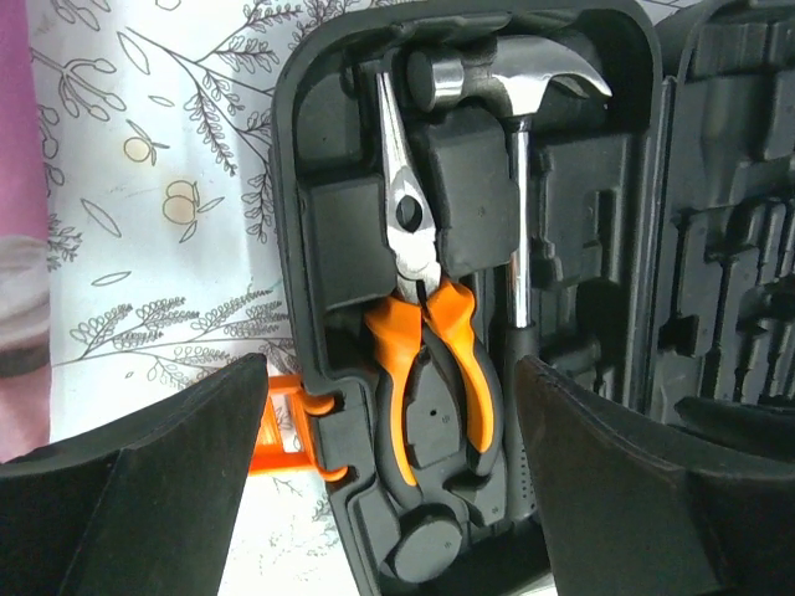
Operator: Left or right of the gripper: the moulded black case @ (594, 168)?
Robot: right
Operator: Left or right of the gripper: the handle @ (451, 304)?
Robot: right
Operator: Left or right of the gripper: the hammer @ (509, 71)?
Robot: right
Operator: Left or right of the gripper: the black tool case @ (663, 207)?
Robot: right
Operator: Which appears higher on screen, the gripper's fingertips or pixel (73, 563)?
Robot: the gripper's fingertips
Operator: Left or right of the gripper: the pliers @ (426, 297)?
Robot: right
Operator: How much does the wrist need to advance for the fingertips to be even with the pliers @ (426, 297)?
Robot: 32 millimetres
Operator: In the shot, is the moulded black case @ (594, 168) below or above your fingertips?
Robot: above
